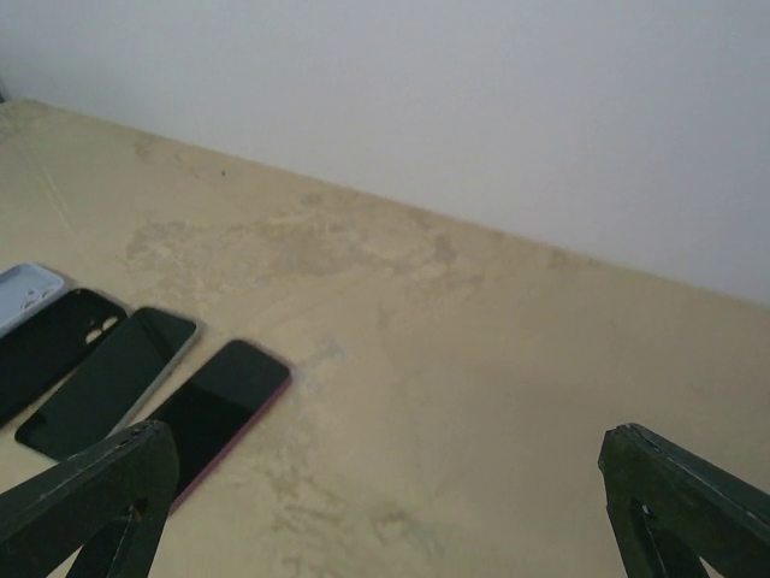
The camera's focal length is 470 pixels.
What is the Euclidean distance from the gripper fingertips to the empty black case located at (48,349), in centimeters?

~43.1 cm

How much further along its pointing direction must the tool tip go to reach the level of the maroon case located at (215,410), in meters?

~0.214 m

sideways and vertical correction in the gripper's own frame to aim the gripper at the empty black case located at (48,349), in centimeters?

left by 29.9 cm and down by 15.7 cm

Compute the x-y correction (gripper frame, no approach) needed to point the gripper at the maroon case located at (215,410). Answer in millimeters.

left by 136 mm and down by 176 mm

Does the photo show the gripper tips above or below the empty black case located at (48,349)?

below

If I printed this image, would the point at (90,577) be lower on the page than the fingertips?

yes

